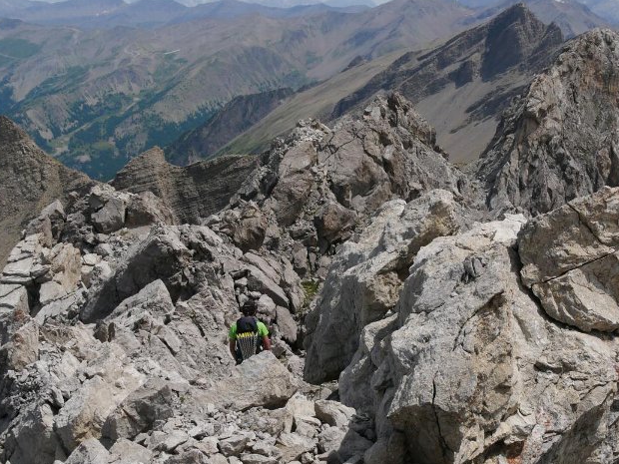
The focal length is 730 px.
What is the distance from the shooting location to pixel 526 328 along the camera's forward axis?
62.3 feet

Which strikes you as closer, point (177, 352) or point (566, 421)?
point (566, 421)

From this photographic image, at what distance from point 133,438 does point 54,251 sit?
102 feet

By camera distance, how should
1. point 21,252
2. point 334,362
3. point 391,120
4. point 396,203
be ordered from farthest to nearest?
point 391,120 → point 21,252 → point 396,203 → point 334,362

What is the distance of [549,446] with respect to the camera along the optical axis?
16.5 metres

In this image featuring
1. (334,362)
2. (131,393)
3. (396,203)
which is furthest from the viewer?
(396,203)

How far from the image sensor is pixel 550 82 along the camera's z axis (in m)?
78.1

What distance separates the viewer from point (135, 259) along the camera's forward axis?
3540cm

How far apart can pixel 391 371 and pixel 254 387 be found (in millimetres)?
4837

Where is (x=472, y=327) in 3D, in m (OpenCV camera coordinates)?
(3.85, 2.26, 16.85)

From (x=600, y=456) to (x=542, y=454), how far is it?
3108 mm

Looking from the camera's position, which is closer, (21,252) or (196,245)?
(196,245)

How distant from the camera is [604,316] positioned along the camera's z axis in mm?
19401

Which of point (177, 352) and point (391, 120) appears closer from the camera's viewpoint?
point (177, 352)

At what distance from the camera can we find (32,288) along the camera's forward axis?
148ft

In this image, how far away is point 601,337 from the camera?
63.9ft

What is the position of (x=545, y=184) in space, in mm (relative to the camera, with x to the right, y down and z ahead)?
(23198, -4720, 70279)

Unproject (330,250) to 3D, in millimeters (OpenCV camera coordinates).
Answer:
(1356, 1181, 45005)

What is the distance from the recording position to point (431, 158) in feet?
203

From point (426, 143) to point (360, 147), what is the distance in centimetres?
1649

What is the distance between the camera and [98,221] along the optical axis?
5108 centimetres

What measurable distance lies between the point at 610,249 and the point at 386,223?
12604mm

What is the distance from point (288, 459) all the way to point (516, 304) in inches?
295
